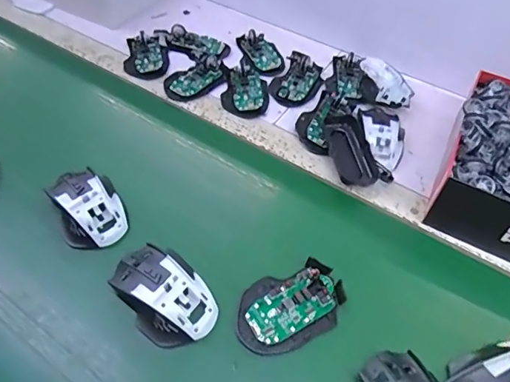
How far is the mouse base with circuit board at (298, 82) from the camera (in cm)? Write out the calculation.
Endpoints: (309, 57), (277, 102)
Physical size: about 9.3 cm
Apparent size = sqrt((309 - 277)^2 + (102 - 57)^2) = 55 px
Focal length: about 430 px
Depth = focal length * physical size / apparent size = 430 * 9.3 / 55 = 72.7 cm
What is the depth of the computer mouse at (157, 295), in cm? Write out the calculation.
Endpoints: (134, 251), (196, 341)
Physical size: about 11.0 cm
Apparent size = sqrt((196 - 134)^2 + (341 - 251)^2) = 109 px
Depth = focal length * physical size / apparent size = 430 * 11.0 / 109 = 43.4 cm
